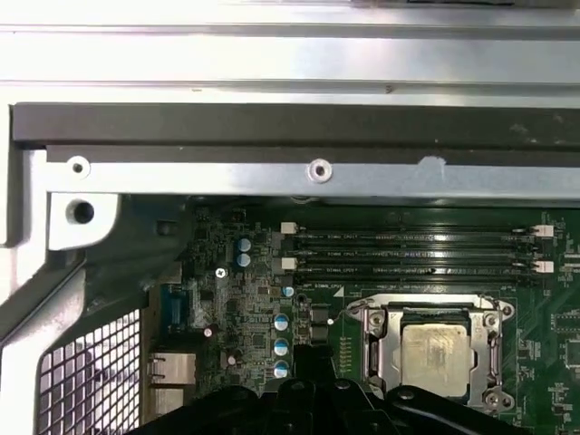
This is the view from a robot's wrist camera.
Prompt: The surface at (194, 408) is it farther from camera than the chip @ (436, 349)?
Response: no

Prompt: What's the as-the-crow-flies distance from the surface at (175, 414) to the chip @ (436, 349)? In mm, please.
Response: about 167 mm

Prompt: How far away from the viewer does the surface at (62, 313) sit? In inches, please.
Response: about 3.5 in

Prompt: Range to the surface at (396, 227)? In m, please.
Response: about 0.220 m

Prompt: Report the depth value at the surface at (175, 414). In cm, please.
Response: about 9.6 cm

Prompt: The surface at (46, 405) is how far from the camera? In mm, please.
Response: about 114 mm

